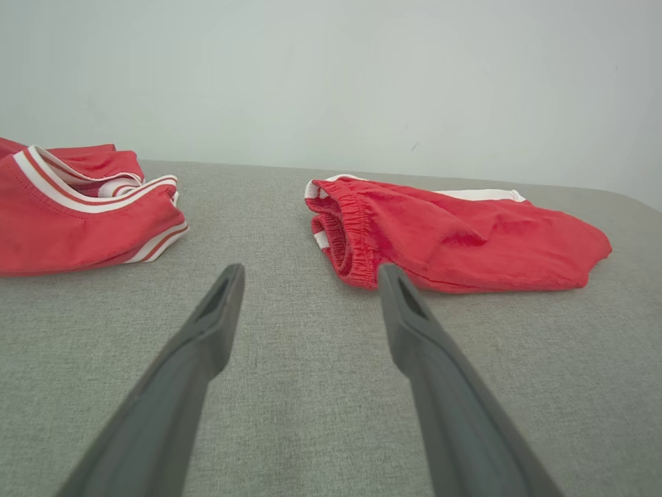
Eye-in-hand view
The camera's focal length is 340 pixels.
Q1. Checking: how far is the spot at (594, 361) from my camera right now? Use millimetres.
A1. about 261 millimeters

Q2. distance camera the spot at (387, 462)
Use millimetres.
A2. about 185 millimeters

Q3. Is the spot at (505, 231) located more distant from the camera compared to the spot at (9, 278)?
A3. yes

